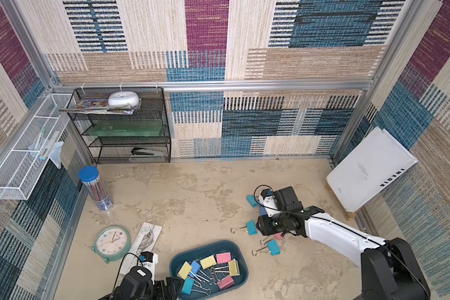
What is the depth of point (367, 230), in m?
1.038
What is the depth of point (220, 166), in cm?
120.4
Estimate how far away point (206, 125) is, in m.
1.129
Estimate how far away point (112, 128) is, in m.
0.997
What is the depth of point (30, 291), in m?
0.830
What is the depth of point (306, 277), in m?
0.875
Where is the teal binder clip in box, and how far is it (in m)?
(188, 283), 0.845 m
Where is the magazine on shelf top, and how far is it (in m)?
(126, 104), 0.807 m
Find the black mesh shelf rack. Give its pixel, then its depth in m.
(129, 125), 1.086 m
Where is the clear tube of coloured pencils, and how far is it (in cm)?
(89, 175), 92.9 cm
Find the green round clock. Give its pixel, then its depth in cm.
(113, 243), 93.6 cm
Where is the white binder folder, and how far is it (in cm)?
(367, 169), 90.8 cm
